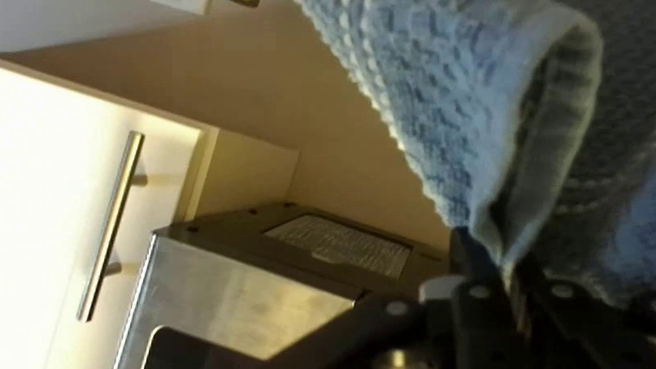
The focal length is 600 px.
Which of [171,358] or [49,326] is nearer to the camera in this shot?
[171,358]

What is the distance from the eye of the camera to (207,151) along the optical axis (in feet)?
1.669

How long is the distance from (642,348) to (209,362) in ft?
1.209

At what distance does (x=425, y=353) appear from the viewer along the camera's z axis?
119 mm

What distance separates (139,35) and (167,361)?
0.549 m

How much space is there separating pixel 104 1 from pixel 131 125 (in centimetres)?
43.8

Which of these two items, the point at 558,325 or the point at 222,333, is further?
the point at 222,333

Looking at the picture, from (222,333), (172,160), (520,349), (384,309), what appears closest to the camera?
(520,349)

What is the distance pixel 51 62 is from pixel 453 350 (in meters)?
0.877

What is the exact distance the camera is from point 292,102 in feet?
2.650

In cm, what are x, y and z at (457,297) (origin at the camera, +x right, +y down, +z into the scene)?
(2.8, 2.4, 12.4)

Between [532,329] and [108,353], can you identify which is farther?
[108,353]

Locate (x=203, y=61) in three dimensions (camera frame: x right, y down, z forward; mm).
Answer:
(-165, -165, 831)

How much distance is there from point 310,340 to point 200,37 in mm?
774

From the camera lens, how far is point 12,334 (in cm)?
51.7

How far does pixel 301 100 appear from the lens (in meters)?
0.805

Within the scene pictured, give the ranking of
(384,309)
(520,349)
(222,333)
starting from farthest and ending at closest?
(222,333), (384,309), (520,349)

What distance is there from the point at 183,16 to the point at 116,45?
10.2 centimetres

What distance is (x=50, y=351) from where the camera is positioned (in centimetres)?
51.2

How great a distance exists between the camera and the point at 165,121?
49.1cm

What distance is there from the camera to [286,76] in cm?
80.9

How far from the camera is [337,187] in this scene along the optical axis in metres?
0.797

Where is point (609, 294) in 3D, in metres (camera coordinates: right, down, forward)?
(0.066, 0.026, 0.134)
